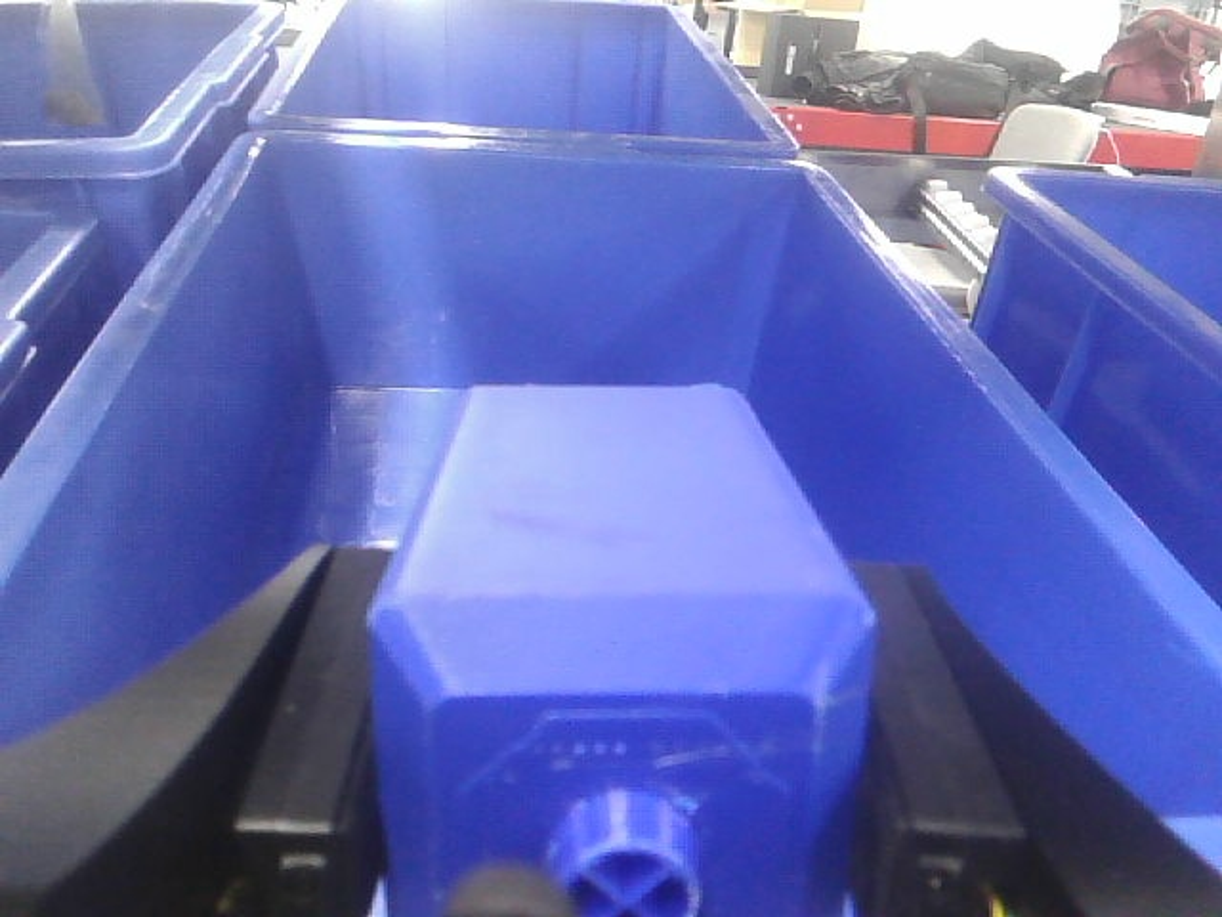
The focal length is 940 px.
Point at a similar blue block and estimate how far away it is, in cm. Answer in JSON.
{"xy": [625, 621], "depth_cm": 8.0}
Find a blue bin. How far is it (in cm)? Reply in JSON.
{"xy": [579, 71], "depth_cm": 91.4}
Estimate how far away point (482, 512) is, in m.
0.10
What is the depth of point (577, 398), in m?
0.12
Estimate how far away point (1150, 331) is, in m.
0.46
